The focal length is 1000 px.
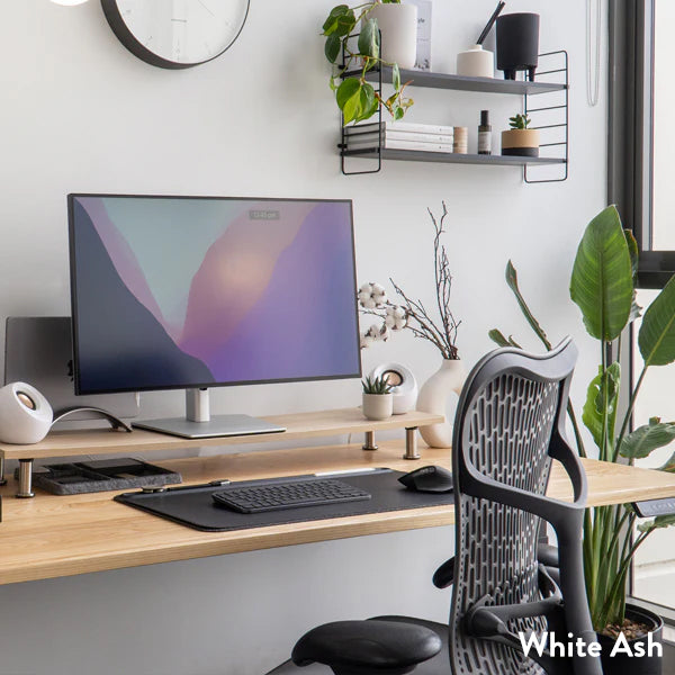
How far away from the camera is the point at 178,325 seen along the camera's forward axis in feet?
7.13

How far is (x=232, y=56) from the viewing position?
8.27 feet

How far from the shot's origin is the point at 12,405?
77.6 inches

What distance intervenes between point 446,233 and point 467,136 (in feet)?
0.93

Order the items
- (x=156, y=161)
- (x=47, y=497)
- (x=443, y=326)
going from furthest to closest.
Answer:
1. (x=443, y=326)
2. (x=156, y=161)
3. (x=47, y=497)

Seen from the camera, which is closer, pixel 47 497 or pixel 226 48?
pixel 47 497

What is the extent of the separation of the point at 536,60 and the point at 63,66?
1351 mm

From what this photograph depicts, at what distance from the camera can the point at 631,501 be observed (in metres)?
2.20

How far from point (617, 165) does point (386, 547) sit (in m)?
1.47

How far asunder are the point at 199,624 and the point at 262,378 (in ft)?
2.25

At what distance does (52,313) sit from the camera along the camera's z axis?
2289 mm

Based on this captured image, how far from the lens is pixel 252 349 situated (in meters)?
2.28

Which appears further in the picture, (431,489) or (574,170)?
(574,170)

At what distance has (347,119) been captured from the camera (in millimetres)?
2592

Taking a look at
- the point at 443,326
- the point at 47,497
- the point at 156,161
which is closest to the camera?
the point at 47,497

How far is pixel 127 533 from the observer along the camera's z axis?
1728mm

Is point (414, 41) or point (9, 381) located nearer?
point (9, 381)

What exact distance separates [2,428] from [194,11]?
1.11m

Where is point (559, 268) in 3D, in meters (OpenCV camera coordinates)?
(0.71, -0.22, 3.17)

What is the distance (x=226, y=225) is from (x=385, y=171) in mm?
699

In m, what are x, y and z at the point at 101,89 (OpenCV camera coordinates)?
(-0.55, -0.58, 2.35)

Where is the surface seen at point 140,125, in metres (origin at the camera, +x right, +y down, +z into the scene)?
(-0.48, -0.51, 2.40)

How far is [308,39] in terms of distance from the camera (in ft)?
8.67
